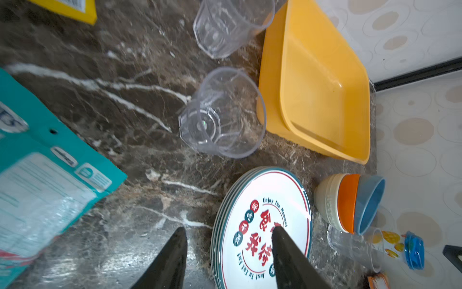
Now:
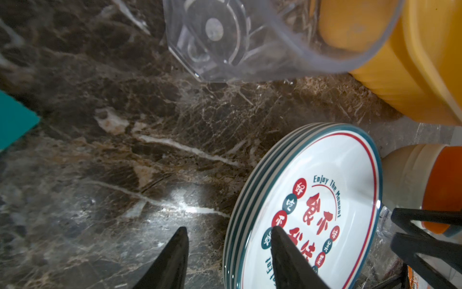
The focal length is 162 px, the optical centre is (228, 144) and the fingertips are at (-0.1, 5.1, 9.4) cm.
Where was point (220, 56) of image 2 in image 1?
[204, 139]
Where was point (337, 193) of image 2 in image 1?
[281, 209]
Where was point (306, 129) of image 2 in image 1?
[252, 171]
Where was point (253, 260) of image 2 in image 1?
[228, 253]
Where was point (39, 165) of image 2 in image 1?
[119, 198]
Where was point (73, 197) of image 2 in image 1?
[131, 216]
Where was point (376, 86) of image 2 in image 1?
[297, 142]
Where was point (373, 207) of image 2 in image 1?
[307, 217]
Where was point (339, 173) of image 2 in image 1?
[280, 196]
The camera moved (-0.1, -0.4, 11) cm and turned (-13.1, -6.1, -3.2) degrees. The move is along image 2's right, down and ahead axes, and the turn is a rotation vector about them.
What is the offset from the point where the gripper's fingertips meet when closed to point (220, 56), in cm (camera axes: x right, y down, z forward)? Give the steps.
In image 1: (204, 139)
Lens distortion: small, but non-square pixels can throw off triangulation
Estimated depth ~ 12.0 cm
Right of the camera ~ -0.7 cm
Down from the camera ~ -6.1 cm
From the fingertips = (right, down, depth) - fingertips = (-0.7, -6.1, 12.0) - (-0.1, 5.1, 9.4) = (-0.6, -11.2, 2.6) cm
Between the fingers? no
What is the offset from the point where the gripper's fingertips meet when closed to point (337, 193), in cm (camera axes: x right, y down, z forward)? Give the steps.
In image 1: (281, 209)
Lens distortion: small
Corrected for the turn = (281, 209) rotated by (13.1, 6.1, 3.2) degrees = (294, 174)
Shift in x = 294 - 337 = -43 px
Pixels from centre = 294 - 228 = 66 px
Depth = (focal length * move right - pixels from centre * move ahead) / shift = (162 * (-0.1) - 66 * 11) / (-43) = (-16.2 - 726) / (-43) = -742.2 / (-43) = 17.3 cm
Right of the camera ~ 11.6 cm
Down from the camera ~ 4.9 cm
From the fingertips = (right, down, depth) - fingertips = (11.6, 4.9, 17.3) - (-0.1, 5.1, 9.4) = (11.7, -0.2, 7.9) cm
Between the fingers? no
